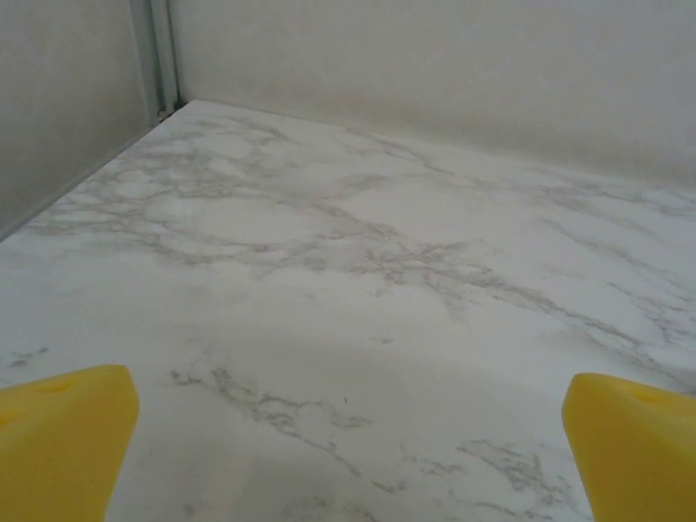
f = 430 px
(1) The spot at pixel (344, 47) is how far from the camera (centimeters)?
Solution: 44.1 cm
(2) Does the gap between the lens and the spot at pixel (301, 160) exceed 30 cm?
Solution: yes
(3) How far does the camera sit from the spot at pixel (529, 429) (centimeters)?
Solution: 20.6 cm
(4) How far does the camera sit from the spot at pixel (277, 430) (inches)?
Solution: 7.5 in
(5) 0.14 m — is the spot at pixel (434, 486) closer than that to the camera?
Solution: no
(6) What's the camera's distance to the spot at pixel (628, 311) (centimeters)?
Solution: 28.0 cm
